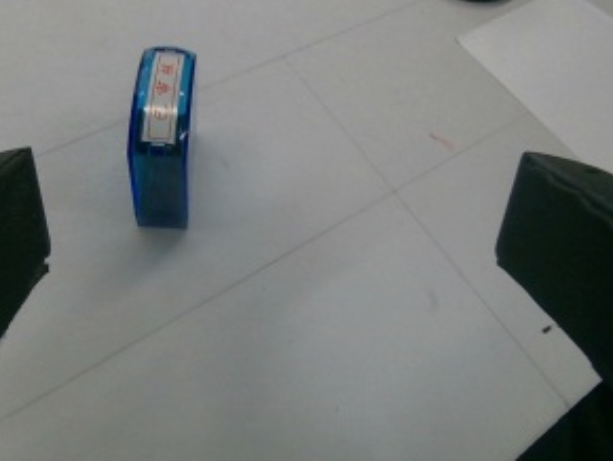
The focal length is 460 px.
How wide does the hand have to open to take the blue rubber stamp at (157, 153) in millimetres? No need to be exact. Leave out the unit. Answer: 19
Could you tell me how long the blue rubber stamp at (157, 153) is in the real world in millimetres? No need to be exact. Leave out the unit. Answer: 67
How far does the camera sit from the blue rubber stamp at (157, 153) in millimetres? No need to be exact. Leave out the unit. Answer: 144
